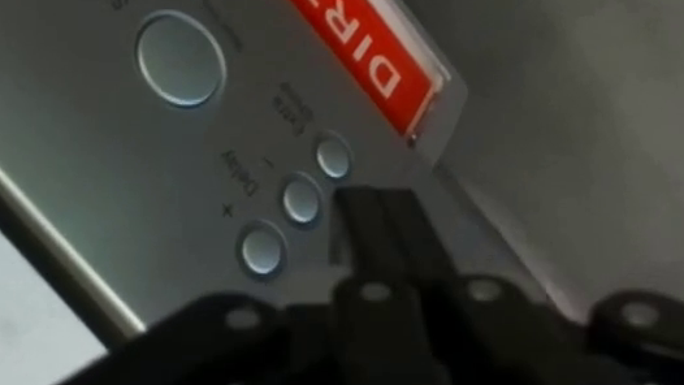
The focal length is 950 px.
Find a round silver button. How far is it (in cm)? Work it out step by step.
Pixel: (180, 60)
Opposite edges: (143, 24), (216, 97)
Apparent size = √((216 − 143)² + (97 − 24)²) = 103 px
True size ≈ 2.2 cm
Distance = focal length × true size ÷ apparent size = 950 × 2.2 ÷ 103 = 20.3 cm
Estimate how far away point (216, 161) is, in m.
0.202
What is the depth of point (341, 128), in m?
0.228
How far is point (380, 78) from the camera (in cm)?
26.3
